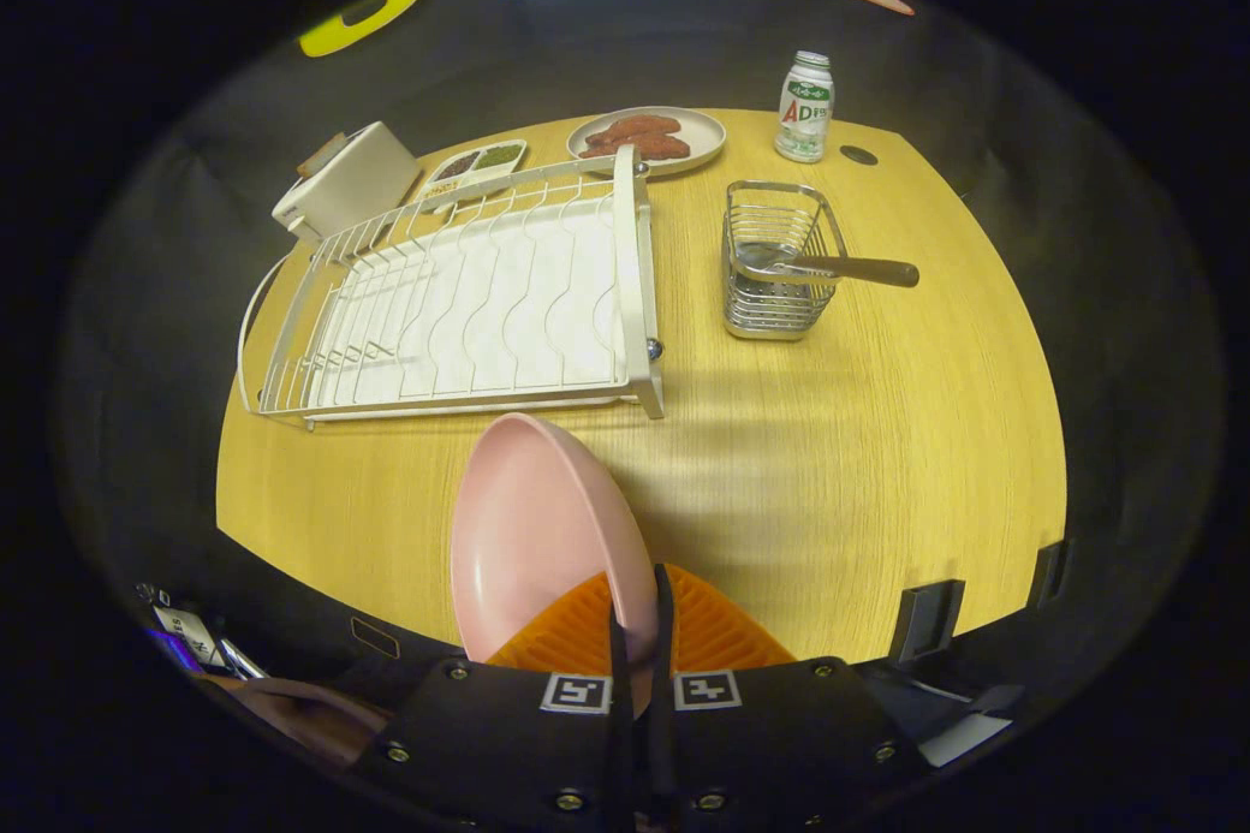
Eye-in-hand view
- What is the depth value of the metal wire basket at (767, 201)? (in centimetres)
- About 34.6 cm.
